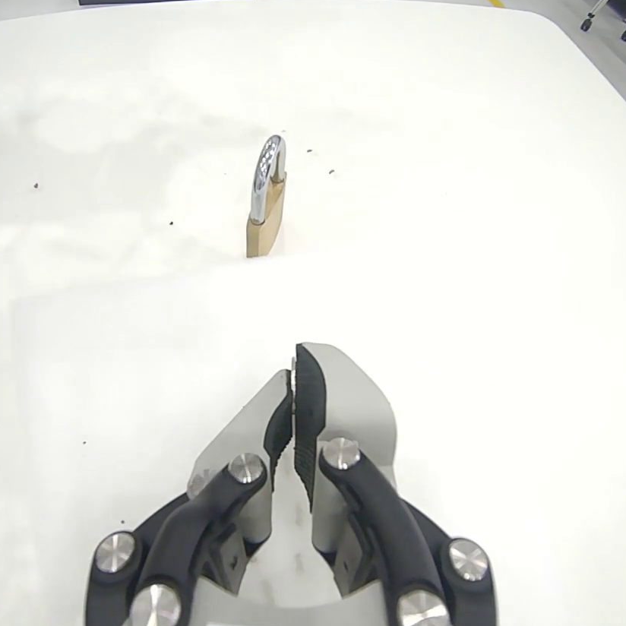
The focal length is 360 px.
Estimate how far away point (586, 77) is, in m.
0.331
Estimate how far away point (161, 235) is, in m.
0.213
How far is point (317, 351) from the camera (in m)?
0.103
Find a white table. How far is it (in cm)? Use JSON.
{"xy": [469, 213], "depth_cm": 24.1}
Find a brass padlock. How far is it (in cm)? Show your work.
Location: (266, 213)
Endpoints: (259, 256), (277, 134)
Span in the image = sqrt((277 - 259)**2 + (256 - 134)**2) = 123 px
Real span ~ 6.0 cm
Depth = focal length * real span / span in the image = 360 * 6.0 / 123 = 17.6 cm
